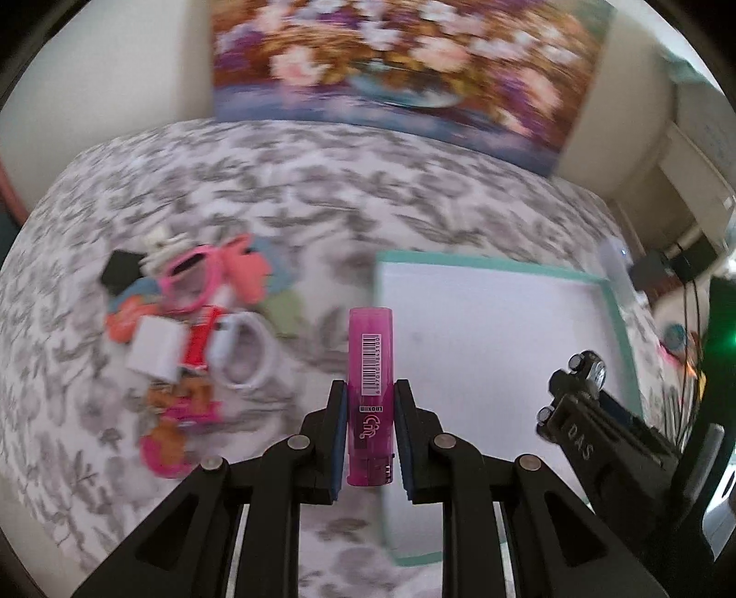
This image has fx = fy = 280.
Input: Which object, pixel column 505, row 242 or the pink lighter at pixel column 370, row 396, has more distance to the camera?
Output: pixel column 505, row 242
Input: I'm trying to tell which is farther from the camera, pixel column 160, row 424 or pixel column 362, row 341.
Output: pixel column 160, row 424
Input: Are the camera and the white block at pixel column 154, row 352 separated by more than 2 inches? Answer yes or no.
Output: Yes
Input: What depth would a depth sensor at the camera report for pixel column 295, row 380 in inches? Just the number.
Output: 7.9
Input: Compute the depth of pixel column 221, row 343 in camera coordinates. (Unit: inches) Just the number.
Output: 7.0
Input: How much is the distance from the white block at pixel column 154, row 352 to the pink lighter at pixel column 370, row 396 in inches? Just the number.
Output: 6.0
